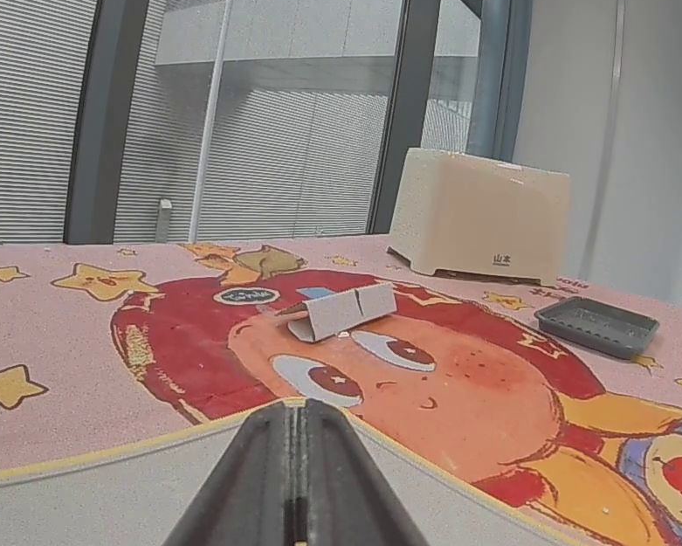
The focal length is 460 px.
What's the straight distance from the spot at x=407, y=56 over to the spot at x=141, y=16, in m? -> Close to 1.436 metres.
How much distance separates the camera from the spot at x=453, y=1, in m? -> 2.335 metres, roughly.
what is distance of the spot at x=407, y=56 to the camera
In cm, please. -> I'd say 201.2 centimetres.
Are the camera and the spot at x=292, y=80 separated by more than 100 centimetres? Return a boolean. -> true
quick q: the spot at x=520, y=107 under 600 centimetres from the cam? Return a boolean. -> true
